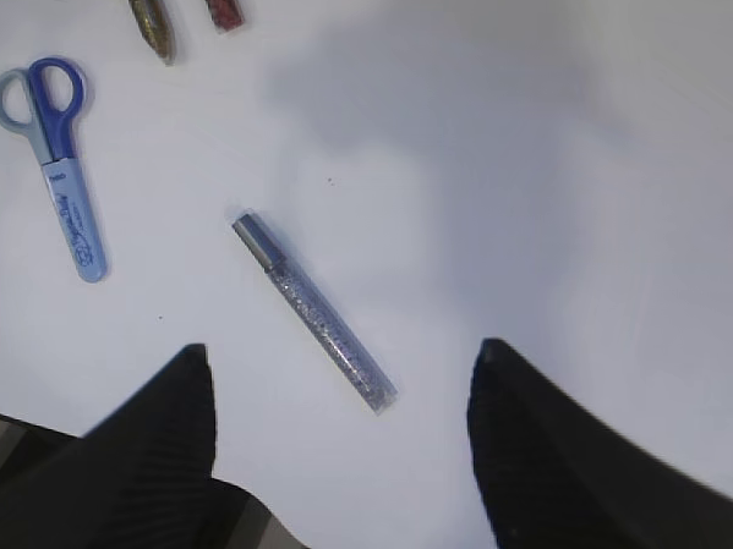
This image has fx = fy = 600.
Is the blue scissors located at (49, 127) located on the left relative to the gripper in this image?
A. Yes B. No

A.

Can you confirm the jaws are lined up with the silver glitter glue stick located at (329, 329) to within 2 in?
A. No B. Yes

A.

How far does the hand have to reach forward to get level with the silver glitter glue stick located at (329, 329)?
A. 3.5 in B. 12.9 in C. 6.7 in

C.

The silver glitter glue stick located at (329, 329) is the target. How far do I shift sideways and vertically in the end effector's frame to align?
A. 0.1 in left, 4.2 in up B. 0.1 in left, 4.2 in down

B.

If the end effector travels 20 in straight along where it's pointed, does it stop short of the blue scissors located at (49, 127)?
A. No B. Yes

A.

